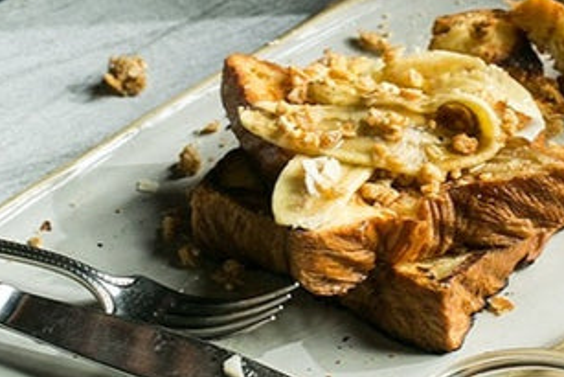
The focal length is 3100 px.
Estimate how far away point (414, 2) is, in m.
1.15
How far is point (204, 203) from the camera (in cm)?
103.5
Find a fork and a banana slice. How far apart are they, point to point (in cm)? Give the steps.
Fork: pixel (85, 274), depth ~ 102.7 cm
Banana slice: pixel (318, 192), depth ~ 100.9 cm
Gap across the image ~ 8.3 cm
Depth gap = 102.7 - 100.9 = 1.8 cm
Total distance = sqrt(gap across the image**2 + depth gap**2) = sqrt(8.3**2 + 1.8**2) = 8.5 cm
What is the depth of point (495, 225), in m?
1.01
